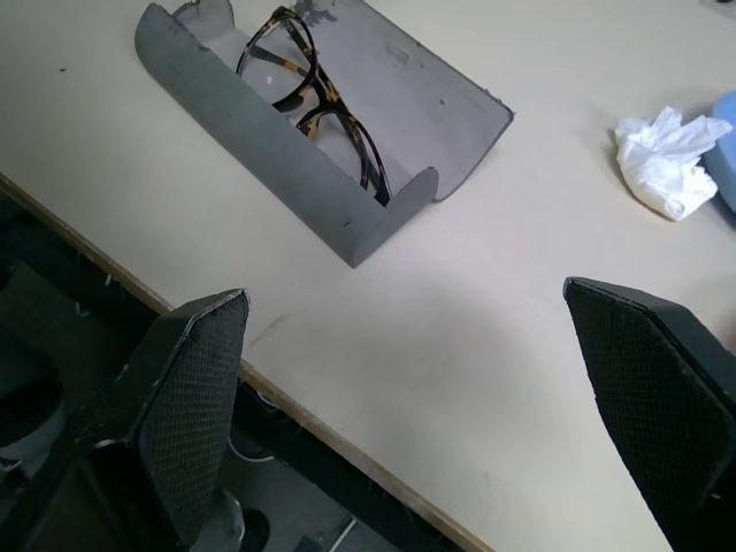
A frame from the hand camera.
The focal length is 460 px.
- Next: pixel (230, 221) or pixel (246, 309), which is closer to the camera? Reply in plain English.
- Weighing pixel (230, 221) against pixel (246, 309) for camera distance, the nearer is pixel (246, 309).
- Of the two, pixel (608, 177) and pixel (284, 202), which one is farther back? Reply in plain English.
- As for pixel (608, 177) and pixel (284, 202), the farther away is pixel (608, 177).
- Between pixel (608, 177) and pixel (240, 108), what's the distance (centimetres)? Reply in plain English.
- Pixel (608, 177) and pixel (240, 108) sit about 22.7 cm from each other.
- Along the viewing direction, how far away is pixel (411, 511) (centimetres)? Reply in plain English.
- The distance from the camera to pixel (411, 511) is 17.3 cm.
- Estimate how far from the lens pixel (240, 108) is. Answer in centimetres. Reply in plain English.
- Pixel (240, 108) appears at a camera distance of 20.4 cm.
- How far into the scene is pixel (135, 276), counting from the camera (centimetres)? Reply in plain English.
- The range from the camera to pixel (135, 276) is 18.1 cm.
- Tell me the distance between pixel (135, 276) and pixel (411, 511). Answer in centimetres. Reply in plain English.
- Pixel (135, 276) and pixel (411, 511) sit about 14.1 cm from each other.
